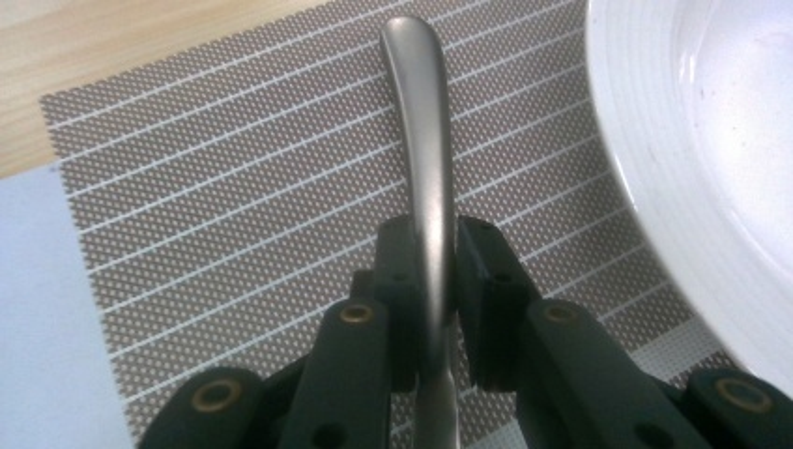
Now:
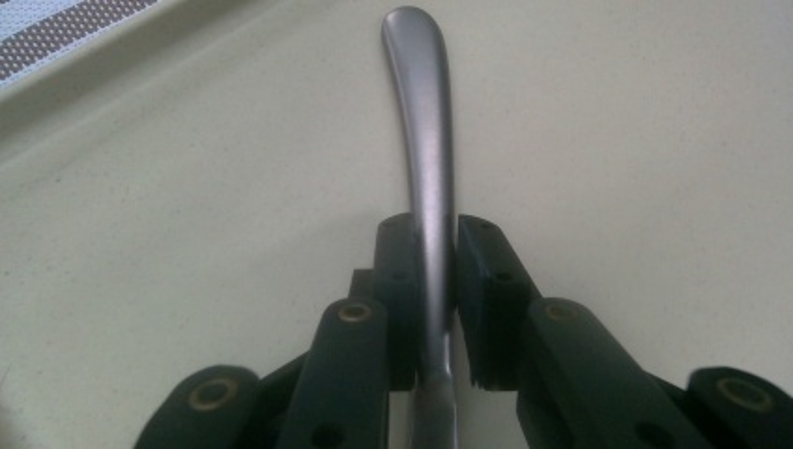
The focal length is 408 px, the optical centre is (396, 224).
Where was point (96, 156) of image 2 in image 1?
out of view
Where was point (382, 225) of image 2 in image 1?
moved
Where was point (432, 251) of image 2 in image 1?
moved
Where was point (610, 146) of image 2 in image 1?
out of view
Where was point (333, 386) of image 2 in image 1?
on the gripper
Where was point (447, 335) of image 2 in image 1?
moved
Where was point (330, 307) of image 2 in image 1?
on the gripper
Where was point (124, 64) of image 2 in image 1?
out of view
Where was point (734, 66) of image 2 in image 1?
out of view
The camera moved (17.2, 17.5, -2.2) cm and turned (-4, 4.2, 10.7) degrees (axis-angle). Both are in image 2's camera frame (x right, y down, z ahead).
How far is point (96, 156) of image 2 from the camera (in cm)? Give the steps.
In image 1: out of view, so can't triangulate
Depth ≈ 11.3 cm
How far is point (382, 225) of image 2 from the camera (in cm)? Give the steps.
In image 1: it moved, so can't triangulate
Depth ≈ 10.3 cm
